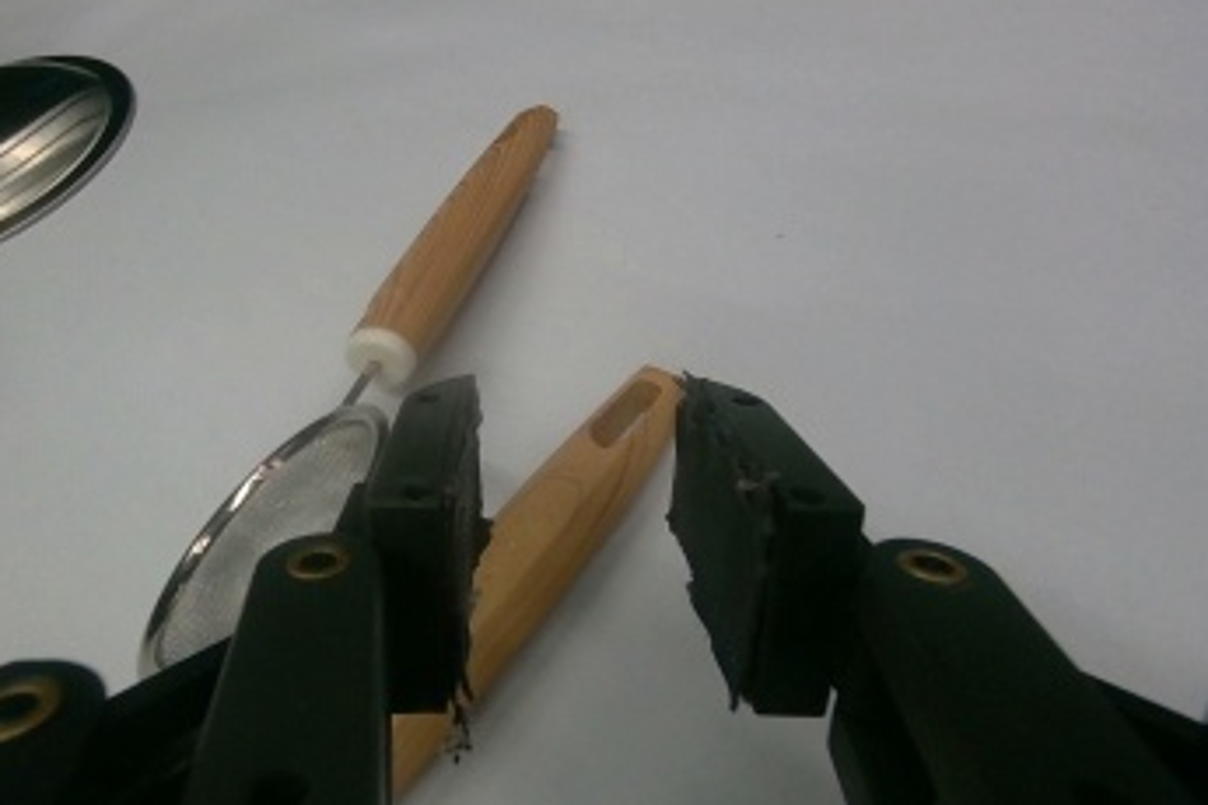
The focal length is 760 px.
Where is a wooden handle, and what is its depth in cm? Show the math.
Position in the image: (418, 295)
Endpoints: (429, 221), (485, 263)
Apparent size = √((485 - 429)² + (263 - 221)²) = 70 px
Real size ≈ 1.9 cm
Depth = focal length · real size / apparent size = 760 · 1.9 / 70 = 20.6 cm
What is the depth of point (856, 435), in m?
0.180
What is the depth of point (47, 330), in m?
0.249
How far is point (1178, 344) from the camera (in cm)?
18.0
